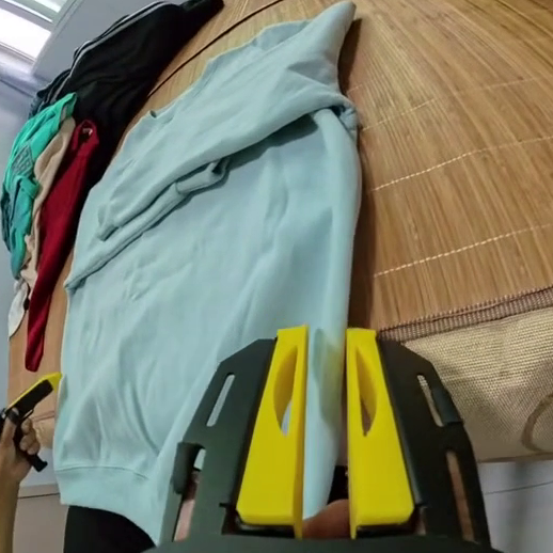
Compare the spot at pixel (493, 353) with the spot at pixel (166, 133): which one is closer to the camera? spot at pixel (493, 353)
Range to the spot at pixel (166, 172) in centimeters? 48.3
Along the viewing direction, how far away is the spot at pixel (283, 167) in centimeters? 34.9
